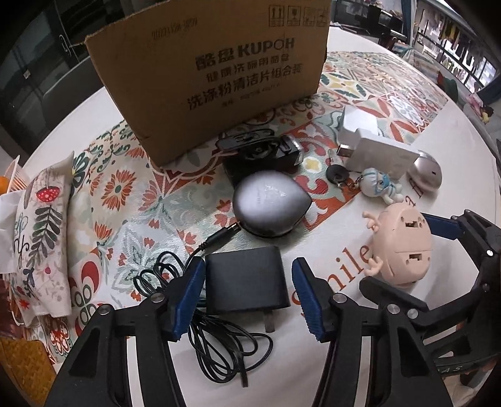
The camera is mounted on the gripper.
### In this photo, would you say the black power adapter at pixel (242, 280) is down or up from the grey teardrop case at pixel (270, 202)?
Down.

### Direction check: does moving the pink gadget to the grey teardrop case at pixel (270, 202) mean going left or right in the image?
Left.

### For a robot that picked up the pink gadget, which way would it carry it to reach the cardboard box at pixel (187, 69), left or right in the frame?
Left.

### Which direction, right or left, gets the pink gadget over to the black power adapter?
Left.

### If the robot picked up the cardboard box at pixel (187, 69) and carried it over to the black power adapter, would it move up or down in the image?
Down.

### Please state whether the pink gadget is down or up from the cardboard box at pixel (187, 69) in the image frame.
Down.

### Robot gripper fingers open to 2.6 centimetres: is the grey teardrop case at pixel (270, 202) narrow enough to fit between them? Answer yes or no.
No.

